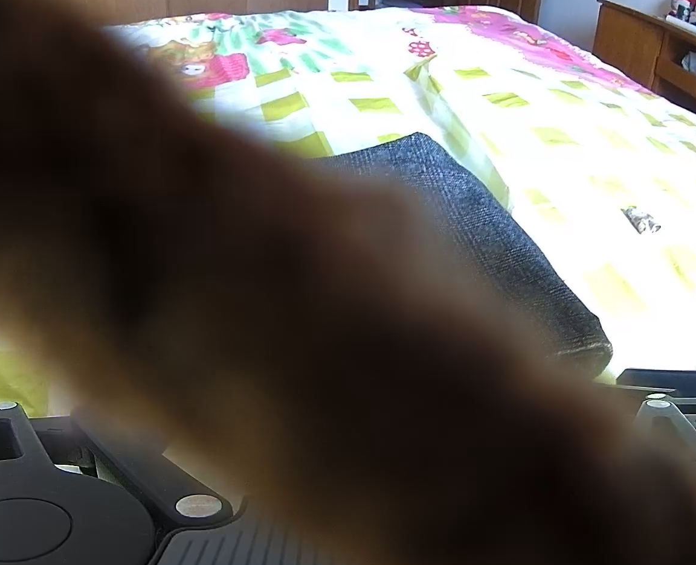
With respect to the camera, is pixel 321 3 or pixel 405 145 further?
pixel 321 3

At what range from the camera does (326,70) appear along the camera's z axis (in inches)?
23.50

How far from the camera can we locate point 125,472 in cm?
6.7

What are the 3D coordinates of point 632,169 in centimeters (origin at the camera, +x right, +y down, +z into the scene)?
(33.0, -12.5, 43.3)

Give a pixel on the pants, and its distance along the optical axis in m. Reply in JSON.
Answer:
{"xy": [501, 241], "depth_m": 0.276}

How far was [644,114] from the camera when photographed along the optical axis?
24.55 inches

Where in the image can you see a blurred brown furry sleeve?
(211,271)

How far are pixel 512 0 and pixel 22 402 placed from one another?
9.695 ft

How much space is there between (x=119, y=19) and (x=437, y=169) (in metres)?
2.201

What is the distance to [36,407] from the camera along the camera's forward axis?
197 millimetres

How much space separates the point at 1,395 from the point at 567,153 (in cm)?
54.5

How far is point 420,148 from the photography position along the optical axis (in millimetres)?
337

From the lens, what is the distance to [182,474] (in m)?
0.068

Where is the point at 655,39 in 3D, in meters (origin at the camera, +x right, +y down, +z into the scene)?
(1.086, -0.824, 1.124)

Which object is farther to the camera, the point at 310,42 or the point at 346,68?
the point at 310,42

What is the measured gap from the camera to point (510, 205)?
0.338 meters

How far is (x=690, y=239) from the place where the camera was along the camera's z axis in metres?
0.344

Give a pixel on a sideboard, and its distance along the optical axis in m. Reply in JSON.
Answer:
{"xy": [695, 72], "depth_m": 1.025}

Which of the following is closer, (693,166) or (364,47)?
(693,166)
